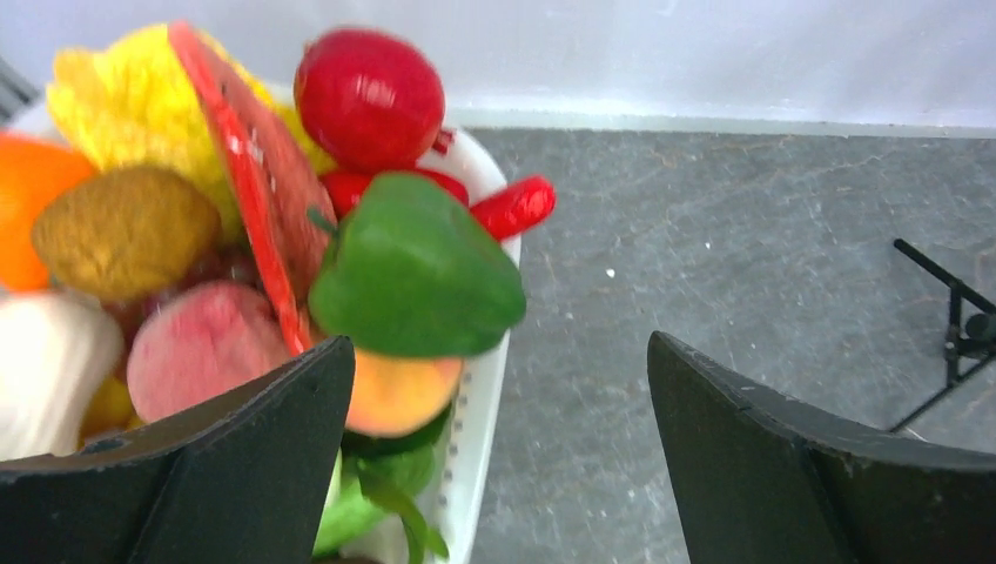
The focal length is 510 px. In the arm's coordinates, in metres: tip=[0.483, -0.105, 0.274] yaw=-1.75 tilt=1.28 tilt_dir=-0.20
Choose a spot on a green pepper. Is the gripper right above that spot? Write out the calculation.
Green pepper: at (416, 293)
Where the gripper would land: (484, 406)
Offset right in the image: about -0.029 m
Offset up in the image: about 0.029 m
Image right, in the arm's axes = (cos(yaw), sin(yaw)) = (cos(-1.75), sin(-1.75)) = (-0.178, -0.984)
Image up, in the arm's axes = (-sin(yaw), cos(yaw)) = (0.984, -0.178)
Move = offset right * image right + offset up * image up = -0.029 * (-0.178, -0.984) + 0.029 * (0.984, -0.178) = (0.034, 0.023) m
New position = tip + move = (0.483, -0.105) + (0.034, 0.023) = (0.517, -0.082) m
Distance to move = sqrt(0.034^2 + 0.023^2) = 0.041 m
Lined up (within 0.02 m)? 0.041 >= 0.02, so no
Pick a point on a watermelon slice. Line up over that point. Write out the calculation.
Watermelon slice: at (278, 188)
Where the gripper would land: (484, 406)
Offset right in the image: about -0.096 m
Offset up in the image: about 0.088 m
Image right, in the arm's axes = (cos(yaw), sin(yaw)) = (cos(-1.75), sin(-1.75)) = (-0.178, -0.984)
Image up, in the arm's axes = (-sin(yaw), cos(yaw)) = (0.984, -0.178)
Move = offset right * image right + offset up * image up = -0.096 * (-0.178, -0.984) + 0.088 * (0.984, -0.178) = (0.104, 0.079) m
New position = tip + move = (0.483, -0.105) + (0.104, 0.079) = (0.587, -0.026) m
Distance to move = sqrt(0.104^2 + 0.079^2) = 0.131 m
Lined up to begin with (within 0.02 m)? 0.131 >= 0.02, so no
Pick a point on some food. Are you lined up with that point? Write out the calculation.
Food: at (122, 234)
Where the gripper would land: (484, 406)
Offset right in the image: about -0.151 m
Offset up in the image: about 0.057 m
Image right, in the arm's axes = (cos(yaw), sin(yaw)) = (cos(-1.75), sin(-1.75)) = (-0.178, -0.984)
Image up, in the arm's axes = (-sin(yaw), cos(yaw)) = (0.984, -0.178)
Move = offset right * image right + offset up * image up = -0.151 * (-0.178, -0.984) + 0.057 * (0.984, -0.178) = (0.083, 0.138) m
New position = tip + move = (0.483, -0.105) + (0.083, 0.138) = (0.566, 0.033) m
Distance to move = sqrt(0.083^2 + 0.138^2) = 0.161 m
Lined up (within 0.02 m)? 0.161 >= 0.02, so no
